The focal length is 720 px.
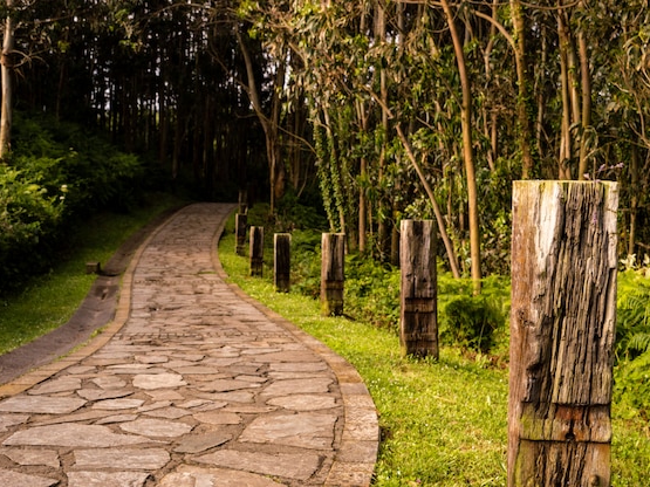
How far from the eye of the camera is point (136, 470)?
3702 millimetres

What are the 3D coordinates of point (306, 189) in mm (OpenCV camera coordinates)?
(-816, -2378, 31481)

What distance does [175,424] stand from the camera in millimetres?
4598

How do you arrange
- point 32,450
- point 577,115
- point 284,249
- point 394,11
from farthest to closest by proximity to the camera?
1. point 394,11
2. point 284,249
3. point 577,115
4. point 32,450

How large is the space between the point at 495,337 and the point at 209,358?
3517mm

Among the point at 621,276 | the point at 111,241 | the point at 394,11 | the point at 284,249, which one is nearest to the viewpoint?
the point at 621,276

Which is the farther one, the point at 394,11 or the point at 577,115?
the point at 394,11

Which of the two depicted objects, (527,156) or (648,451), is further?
(527,156)

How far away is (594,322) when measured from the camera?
105 inches

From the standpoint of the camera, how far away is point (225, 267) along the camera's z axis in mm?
16417

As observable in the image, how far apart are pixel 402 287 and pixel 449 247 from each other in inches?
179

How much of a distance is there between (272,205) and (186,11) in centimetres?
698

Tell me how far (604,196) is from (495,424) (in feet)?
7.84

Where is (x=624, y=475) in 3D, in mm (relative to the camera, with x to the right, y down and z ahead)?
(1651, 1280, 3929)

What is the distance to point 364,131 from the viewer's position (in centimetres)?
1464

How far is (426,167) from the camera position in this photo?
1206 centimetres

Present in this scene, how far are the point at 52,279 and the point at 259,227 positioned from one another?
4251mm

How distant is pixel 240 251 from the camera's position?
18979 mm

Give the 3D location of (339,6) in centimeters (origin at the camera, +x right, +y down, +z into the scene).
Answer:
(22, -370, 1124)

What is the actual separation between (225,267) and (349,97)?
5217 millimetres

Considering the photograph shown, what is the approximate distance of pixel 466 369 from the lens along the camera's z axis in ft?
22.2

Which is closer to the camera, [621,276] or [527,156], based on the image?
[621,276]

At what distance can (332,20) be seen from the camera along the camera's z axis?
10.9m
